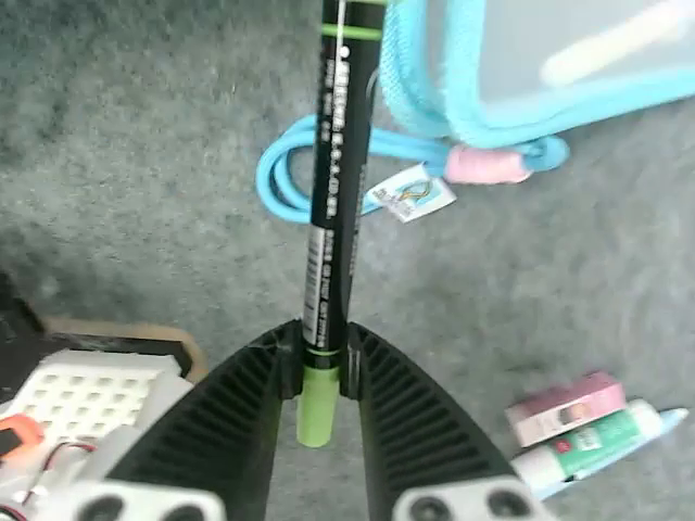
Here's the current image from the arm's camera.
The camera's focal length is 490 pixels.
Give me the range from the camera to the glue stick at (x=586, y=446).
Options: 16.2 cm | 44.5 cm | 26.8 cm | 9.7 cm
26.8 cm
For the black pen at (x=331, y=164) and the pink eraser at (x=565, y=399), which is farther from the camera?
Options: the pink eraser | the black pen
the pink eraser
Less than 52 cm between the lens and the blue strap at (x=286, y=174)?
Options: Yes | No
Yes
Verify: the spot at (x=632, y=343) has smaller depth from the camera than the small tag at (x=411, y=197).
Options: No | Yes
No
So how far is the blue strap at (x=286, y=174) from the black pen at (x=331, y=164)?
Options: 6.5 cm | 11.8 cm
11.8 cm
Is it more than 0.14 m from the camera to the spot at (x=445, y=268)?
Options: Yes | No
Yes
